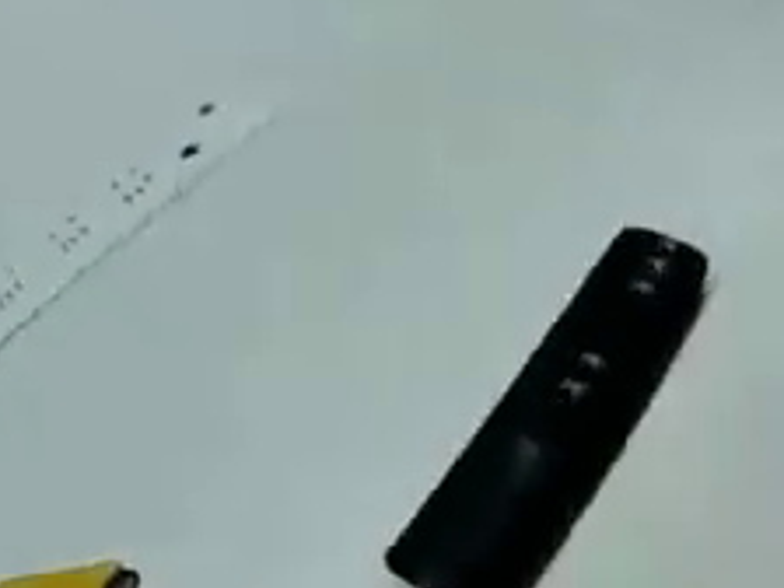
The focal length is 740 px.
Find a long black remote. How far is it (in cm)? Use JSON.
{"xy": [495, 523], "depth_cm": 20.1}
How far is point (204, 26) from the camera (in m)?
0.448
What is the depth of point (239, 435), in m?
0.242
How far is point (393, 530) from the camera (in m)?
0.214
